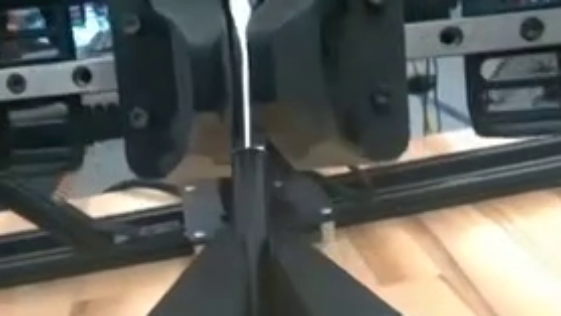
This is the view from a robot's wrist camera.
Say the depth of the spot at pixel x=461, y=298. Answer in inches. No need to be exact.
Roughly 18 inches from the viewpoint.

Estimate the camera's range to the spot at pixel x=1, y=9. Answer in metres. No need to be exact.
About 0.18 metres from the camera.

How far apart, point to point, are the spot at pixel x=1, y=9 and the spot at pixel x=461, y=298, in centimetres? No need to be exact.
That's roughly 37 centimetres.

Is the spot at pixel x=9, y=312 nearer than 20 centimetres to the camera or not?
nope

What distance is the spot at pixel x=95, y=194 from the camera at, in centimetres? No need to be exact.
Close to 70 centimetres.

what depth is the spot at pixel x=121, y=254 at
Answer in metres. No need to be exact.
Maybe 0.54 metres.

